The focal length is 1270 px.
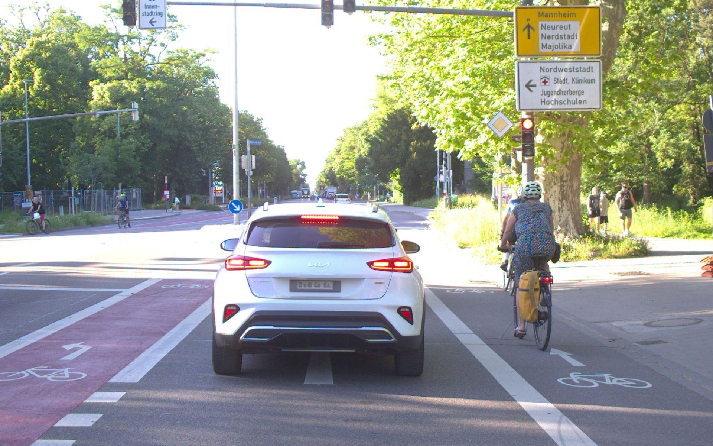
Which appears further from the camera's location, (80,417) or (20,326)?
(20,326)

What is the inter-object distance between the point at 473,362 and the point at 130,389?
355 centimetres

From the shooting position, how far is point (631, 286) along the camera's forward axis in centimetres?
2087

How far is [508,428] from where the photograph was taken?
872cm

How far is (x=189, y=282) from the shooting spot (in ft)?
73.5

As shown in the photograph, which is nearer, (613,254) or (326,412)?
(326,412)

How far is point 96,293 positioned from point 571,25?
474 inches

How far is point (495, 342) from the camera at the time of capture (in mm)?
14034

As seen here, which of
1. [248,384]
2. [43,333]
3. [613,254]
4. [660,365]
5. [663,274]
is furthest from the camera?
[613,254]

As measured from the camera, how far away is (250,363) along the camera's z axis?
11.2 meters

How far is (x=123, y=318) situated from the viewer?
1588 cm

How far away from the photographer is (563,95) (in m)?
26.4

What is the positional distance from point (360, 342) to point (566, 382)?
206 centimetres

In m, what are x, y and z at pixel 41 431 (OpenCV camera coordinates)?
(-2.03, 1.37, 8.27)

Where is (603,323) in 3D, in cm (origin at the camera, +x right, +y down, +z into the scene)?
(313, 131, 1599)

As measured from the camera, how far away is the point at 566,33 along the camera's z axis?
26.3 m

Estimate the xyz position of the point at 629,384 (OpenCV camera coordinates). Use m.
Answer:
(2.37, 1.42, 10.94)

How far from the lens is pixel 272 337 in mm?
10240

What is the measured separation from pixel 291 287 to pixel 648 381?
3.33 m

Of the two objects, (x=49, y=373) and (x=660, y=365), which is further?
(x=660, y=365)

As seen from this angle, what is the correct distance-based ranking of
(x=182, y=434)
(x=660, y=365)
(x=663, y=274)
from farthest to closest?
1. (x=663, y=274)
2. (x=660, y=365)
3. (x=182, y=434)

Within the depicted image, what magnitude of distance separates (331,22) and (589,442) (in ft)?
62.2

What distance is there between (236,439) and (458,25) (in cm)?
2430
